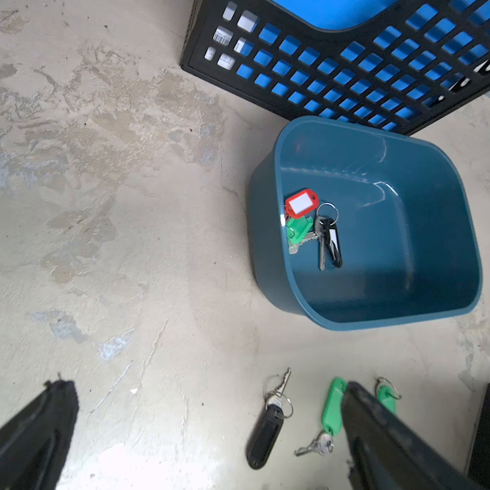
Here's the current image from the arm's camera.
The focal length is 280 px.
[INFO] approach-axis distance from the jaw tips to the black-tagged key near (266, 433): 7.5 cm
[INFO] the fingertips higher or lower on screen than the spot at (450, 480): higher
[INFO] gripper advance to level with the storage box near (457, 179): 22.6 cm
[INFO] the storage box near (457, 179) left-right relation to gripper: right
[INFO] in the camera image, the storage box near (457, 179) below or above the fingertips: above
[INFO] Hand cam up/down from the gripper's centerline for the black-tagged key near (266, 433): down
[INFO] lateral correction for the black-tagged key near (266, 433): right by 4.8 cm
